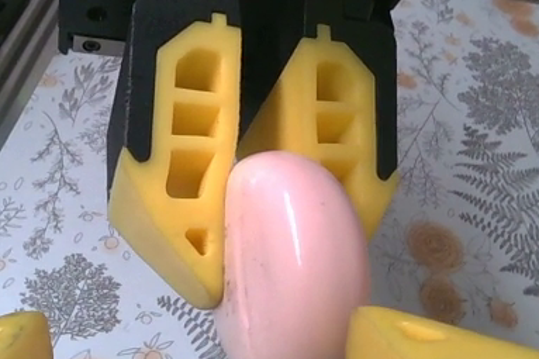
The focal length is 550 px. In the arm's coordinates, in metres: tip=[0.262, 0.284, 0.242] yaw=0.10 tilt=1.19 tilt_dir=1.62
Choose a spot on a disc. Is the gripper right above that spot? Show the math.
Disc: pixel (294, 275)
Spot straight below the gripper: below the image
Gap right in the image ~ 0.017 m
Gap up in the image ~ 0.010 m
Image right, in the arm's axes = (cos(yaw), sin(yaw)) = (cos(0.10), sin(0.10)) = (0.995, 0.100)
Image up, in the arm's axes = (-sin(yaw), cos(yaw)) = (-0.100, 0.995)
Move = gap right * image right + gap up * image up = 0.017 * (0.995, 0.100) + 0.010 * (-0.100, 0.995) = (0.016, 0.012) m
Goal = tip + move = (0.262, 0.284) + (0.016, 0.012) = (0.278, 0.296) m
Distance to move = sqrt(0.016**2 + 0.012**2) = 0.02000 m
Lined up (within 0.02 m)? 0.02000 >= 0.02, so no
